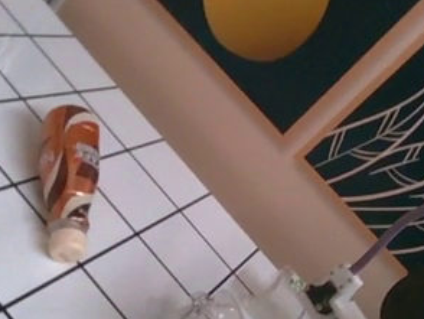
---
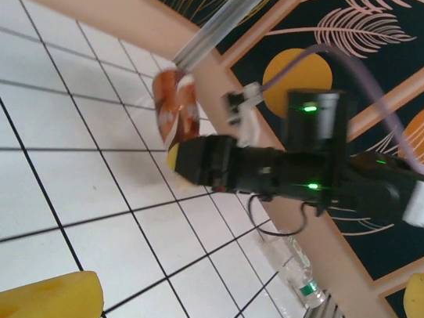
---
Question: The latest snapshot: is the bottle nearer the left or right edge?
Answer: right

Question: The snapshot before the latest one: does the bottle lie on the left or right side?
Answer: left

